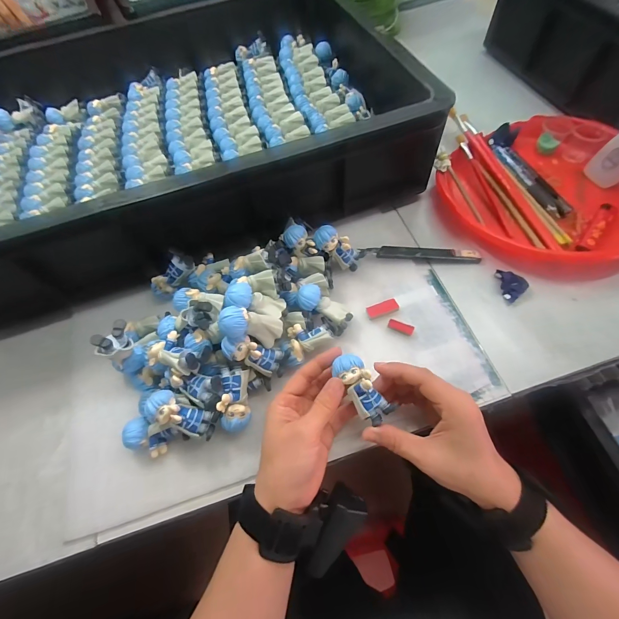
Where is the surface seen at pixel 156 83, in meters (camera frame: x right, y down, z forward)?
(-0.250, -0.370, 0.523)

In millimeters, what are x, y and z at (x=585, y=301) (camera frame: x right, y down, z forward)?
(304, -9, 352)

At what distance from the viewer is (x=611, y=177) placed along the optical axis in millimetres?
404

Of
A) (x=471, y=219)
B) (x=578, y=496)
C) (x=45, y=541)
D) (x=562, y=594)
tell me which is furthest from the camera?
(x=578, y=496)

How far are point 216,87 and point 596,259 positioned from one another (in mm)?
570

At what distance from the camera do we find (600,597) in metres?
0.23

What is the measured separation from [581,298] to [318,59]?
515mm

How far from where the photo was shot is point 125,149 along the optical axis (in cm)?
44.2

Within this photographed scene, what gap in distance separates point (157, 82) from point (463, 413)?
0.65 meters

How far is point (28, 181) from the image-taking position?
1.385 ft

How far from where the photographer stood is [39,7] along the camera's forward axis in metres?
0.76

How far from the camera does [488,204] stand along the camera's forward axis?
411mm

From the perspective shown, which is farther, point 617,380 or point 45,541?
point 617,380

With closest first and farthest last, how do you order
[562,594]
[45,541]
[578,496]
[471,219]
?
[562,594] → [45,541] → [471,219] → [578,496]

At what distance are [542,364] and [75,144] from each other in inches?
25.53

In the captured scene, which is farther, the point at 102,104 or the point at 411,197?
the point at 102,104

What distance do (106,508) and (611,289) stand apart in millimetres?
562

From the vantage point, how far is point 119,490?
294 millimetres

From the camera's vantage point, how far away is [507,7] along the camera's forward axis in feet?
1.68

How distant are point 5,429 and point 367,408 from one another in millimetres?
366

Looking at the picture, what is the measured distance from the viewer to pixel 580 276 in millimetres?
360

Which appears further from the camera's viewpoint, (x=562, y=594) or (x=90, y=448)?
(x=90, y=448)

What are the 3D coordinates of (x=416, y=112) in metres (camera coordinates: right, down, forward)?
(0.108, -0.199, 0.323)
